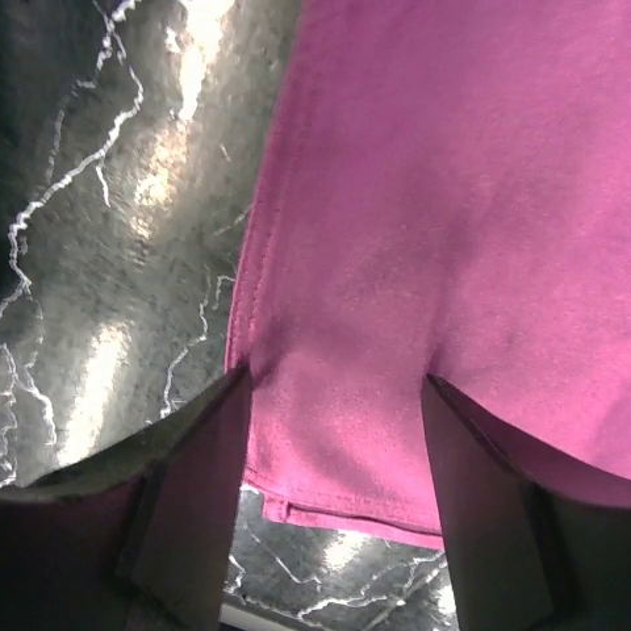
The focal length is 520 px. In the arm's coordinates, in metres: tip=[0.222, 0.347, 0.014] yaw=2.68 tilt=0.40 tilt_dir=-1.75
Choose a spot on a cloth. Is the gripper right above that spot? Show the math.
Cloth: at (504, 203)
Spot straight below the gripper: (333, 382)
Offset right in the picture ≈ 0.042 m
Offset up in the picture ≈ 0.054 m
Picture right, in the arm's axes = (cos(yaw), sin(yaw)) = (cos(2.68), sin(2.68)) = (-0.895, 0.445)
Picture up, in the arm's axes = (-sin(yaw), cos(yaw)) = (-0.445, -0.895)
Move = offset right × picture right + offset up × picture up = 0.042 × (-0.895, 0.445) + 0.054 × (-0.445, -0.895) = (-0.062, -0.030) m
New position = tip + move = (0.222, 0.347) + (-0.062, -0.030) = (0.160, 0.317) m
Length of the move = √((-0.062)² + (-0.030)²) = 0.069 m
Lined up (within 0.02 m)? 0.069 ≥ 0.02, so no
